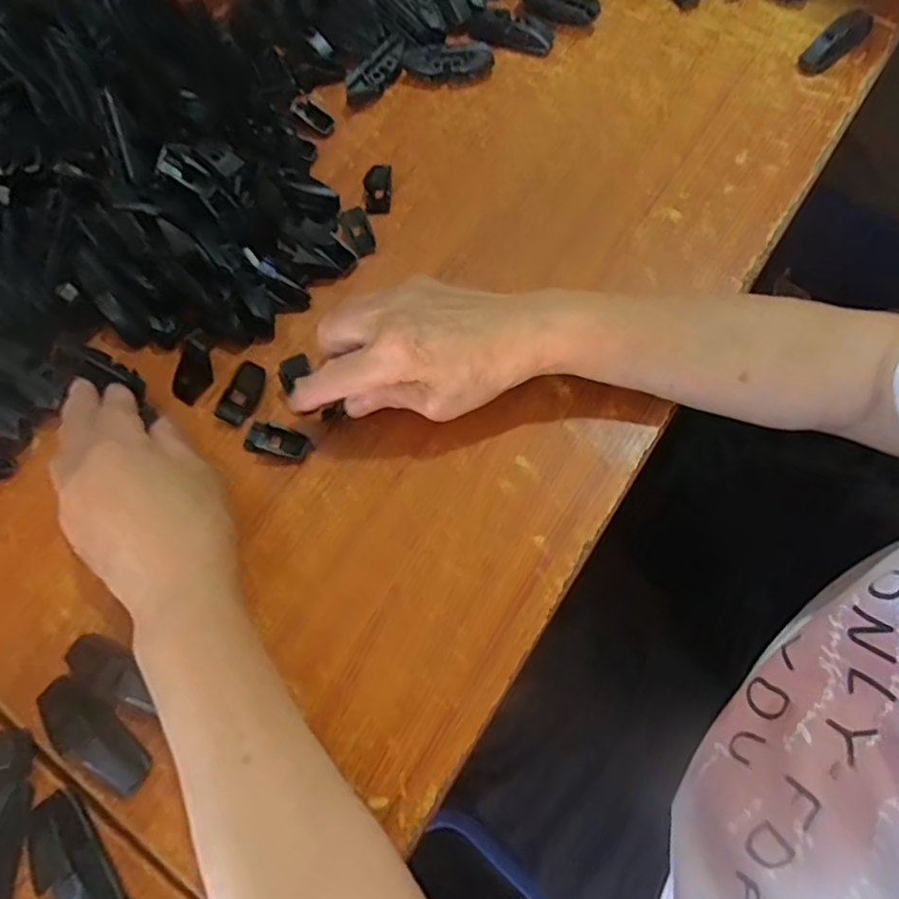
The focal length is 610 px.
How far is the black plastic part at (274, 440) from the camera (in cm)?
38.2
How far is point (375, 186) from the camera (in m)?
0.449
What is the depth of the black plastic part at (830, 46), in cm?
47.3
